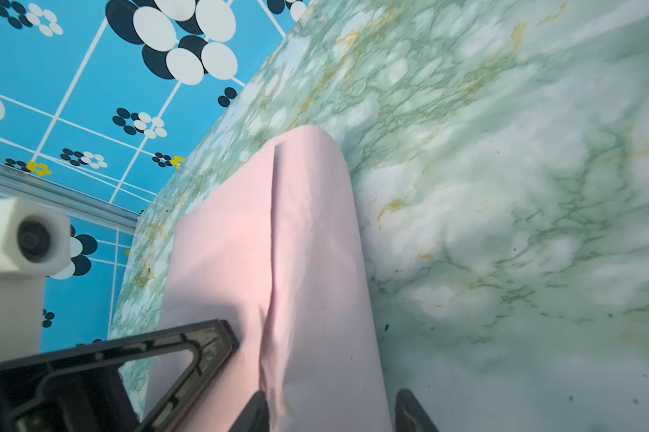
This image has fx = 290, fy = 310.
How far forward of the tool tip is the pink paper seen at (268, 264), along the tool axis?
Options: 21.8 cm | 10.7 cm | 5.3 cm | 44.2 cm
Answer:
5.3 cm
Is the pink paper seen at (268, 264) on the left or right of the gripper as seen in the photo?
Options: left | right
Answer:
left
